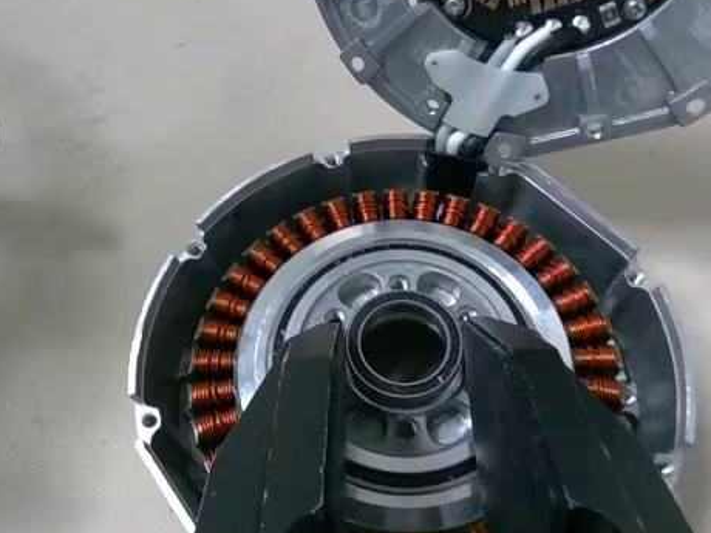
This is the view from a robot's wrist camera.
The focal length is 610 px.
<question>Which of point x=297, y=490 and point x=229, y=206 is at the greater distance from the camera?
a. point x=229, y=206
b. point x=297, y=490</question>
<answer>a</answer>
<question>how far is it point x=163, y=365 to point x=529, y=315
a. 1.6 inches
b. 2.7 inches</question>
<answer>b</answer>
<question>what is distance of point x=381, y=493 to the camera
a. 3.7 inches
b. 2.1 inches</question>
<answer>a</answer>
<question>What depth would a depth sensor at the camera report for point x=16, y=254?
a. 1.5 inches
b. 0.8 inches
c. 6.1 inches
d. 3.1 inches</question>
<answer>c</answer>
